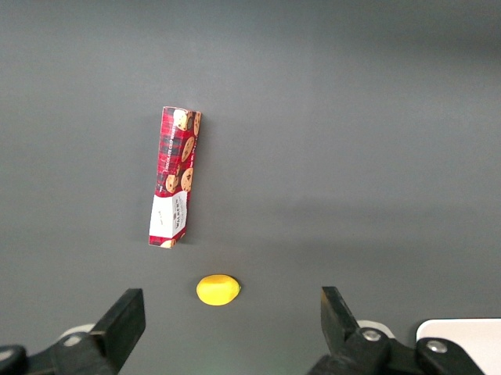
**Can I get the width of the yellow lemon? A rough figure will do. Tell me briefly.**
I'd put it at 2 inches.

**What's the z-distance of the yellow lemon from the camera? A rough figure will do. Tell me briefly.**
Roughly 22 inches from the viewpoint.

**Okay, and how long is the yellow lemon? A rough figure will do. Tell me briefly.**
Roughly 3 inches.

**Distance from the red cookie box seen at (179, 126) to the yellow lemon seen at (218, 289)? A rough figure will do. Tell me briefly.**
Best guess: 12 inches.

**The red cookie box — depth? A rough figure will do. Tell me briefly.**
It's roughly 18 inches from the lens.

